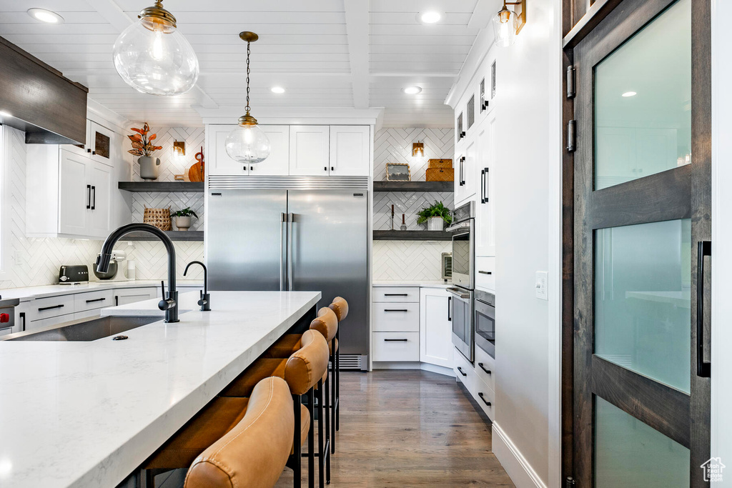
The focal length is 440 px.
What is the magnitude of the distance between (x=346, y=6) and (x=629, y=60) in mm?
1567

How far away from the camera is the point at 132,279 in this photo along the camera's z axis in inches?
190

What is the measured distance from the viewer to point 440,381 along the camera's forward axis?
389 centimetres

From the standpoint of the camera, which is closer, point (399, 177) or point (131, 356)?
point (131, 356)

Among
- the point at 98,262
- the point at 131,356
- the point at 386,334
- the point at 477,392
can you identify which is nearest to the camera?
the point at 131,356

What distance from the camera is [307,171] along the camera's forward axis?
14.2 feet

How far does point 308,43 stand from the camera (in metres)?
2.94

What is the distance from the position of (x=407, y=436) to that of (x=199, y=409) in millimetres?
2050

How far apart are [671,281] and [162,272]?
485 centimetres

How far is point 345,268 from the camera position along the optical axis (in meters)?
4.21

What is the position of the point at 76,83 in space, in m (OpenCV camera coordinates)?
(-2.40, -1.33, 3.64)

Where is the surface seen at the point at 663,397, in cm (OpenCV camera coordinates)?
(77, 40, 114)

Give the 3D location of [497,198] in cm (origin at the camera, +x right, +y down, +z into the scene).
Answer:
(74, -26, 246)

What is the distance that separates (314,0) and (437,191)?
2.62 m

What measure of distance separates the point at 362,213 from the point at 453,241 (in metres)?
0.92

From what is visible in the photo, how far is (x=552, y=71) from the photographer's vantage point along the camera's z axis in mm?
1718

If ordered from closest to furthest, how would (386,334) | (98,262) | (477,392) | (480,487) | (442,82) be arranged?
(98,262), (480,487), (477,392), (442,82), (386,334)

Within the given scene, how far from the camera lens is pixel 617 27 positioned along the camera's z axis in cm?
138

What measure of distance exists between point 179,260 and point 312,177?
1892 millimetres

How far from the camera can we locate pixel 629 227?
132 centimetres

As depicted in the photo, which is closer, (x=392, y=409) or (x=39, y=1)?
(x=39, y=1)

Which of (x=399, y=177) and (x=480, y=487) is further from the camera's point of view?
(x=399, y=177)

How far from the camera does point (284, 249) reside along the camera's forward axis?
4.17 m
